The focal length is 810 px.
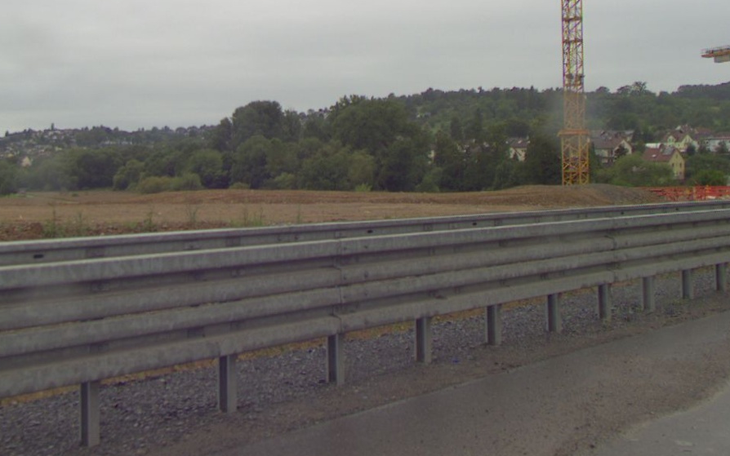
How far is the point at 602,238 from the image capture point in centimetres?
838

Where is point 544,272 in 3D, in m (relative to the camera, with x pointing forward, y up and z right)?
(7.77, -0.37, 1.55)

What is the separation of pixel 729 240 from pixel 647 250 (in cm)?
222

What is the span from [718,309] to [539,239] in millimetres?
2836

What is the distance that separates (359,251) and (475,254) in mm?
1307

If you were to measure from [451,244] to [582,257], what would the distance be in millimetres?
1947

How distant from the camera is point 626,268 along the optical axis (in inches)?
346

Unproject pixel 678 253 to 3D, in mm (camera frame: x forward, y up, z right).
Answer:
(9873, -227, 3392)

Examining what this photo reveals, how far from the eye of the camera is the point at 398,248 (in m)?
6.22

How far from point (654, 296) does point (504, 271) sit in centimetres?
329

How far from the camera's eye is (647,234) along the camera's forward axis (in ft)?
29.9

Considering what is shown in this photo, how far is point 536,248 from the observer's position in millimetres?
7529

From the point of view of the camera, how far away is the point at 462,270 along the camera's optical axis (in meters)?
6.68

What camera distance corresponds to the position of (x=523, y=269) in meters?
7.36

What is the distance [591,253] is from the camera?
27.2 feet

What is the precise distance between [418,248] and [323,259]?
1.04 metres

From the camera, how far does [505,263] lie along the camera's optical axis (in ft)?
23.5

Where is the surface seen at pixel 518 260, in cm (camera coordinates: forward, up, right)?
(732, -25, 126)
